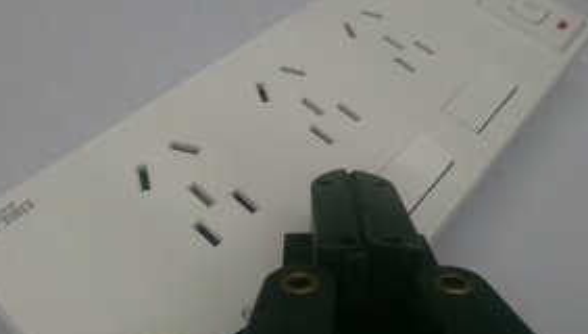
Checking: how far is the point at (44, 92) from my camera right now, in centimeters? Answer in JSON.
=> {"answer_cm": 16.1}
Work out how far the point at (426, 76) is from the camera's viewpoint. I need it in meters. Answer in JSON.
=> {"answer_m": 0.151}
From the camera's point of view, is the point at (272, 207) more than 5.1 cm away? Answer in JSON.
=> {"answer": true}
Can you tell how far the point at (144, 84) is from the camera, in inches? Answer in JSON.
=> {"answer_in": 6.6}
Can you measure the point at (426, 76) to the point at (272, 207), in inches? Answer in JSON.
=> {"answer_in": 2.9}
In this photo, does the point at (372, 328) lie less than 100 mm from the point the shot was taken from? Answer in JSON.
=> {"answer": true}
